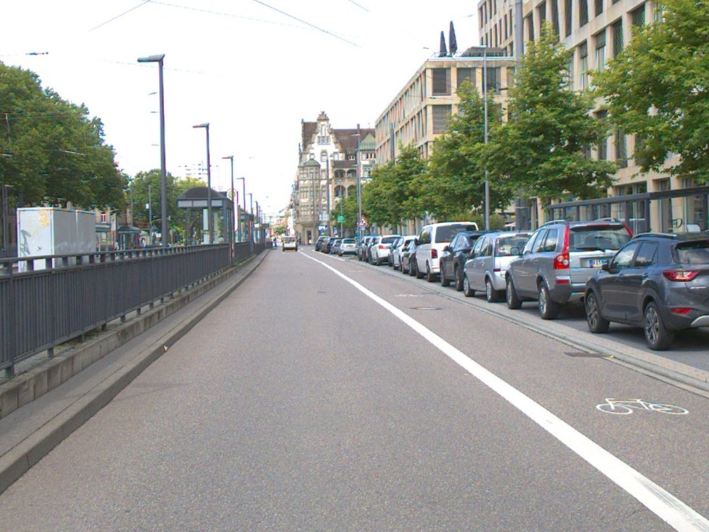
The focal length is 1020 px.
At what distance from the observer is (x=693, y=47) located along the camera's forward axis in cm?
2333

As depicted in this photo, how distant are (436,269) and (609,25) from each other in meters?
20.4

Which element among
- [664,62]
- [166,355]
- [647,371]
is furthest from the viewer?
[664,62]

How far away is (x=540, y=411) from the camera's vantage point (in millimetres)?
8740

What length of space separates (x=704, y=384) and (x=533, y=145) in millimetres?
26553

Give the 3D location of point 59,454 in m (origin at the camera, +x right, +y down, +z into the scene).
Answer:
(-1.93, 1.18, 6.74)

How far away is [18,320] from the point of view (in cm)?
869

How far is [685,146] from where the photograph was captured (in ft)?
74.1

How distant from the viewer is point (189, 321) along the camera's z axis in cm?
1705

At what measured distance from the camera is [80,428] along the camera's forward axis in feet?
25.3

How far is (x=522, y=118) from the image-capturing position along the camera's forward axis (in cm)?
3679

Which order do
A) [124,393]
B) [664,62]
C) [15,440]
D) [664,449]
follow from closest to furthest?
[15,440] < [664,449] < [124,393] < [664,62]

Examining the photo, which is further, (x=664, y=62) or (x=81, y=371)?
(x=664, y=62)

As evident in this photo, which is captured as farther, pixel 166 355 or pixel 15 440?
pixel 166 355

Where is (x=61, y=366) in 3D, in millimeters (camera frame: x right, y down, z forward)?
(-2764, 903, 9665)

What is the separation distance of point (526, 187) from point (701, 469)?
103 feet

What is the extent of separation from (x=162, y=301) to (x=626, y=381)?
10.1 metres

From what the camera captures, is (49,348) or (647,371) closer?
(49,348)

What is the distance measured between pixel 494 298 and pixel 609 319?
26.8 feet

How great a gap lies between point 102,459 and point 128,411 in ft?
6.17

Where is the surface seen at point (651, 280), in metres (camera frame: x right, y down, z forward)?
(3.96, 0.19, 13.69)

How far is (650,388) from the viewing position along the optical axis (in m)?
10.3

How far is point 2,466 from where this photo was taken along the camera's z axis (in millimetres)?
6060
